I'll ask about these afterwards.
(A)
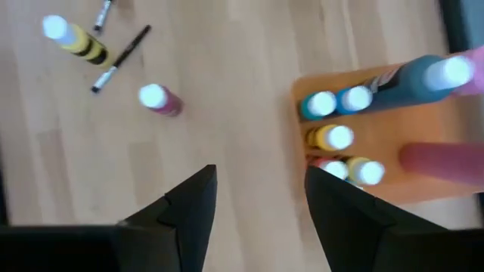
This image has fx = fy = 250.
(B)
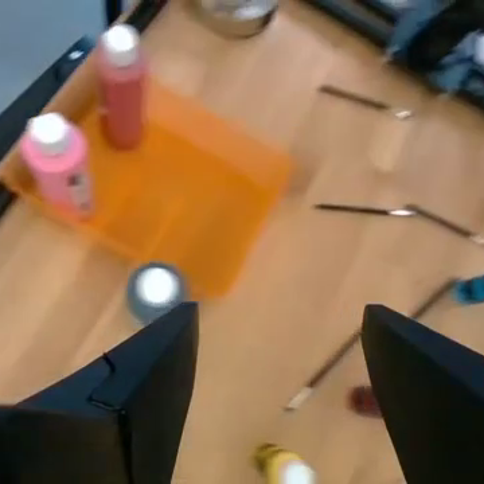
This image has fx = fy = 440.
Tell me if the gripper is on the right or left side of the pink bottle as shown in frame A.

Left.

